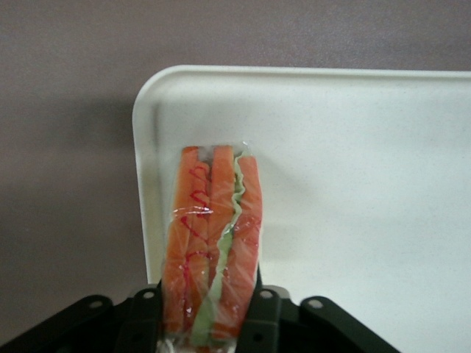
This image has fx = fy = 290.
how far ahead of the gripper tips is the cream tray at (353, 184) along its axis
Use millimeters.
37 millimeters ahead.

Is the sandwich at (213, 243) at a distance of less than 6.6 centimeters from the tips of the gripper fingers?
yes

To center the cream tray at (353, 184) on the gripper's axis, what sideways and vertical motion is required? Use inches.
Move the gripper 3.6 inches right and 1.7 inches up.

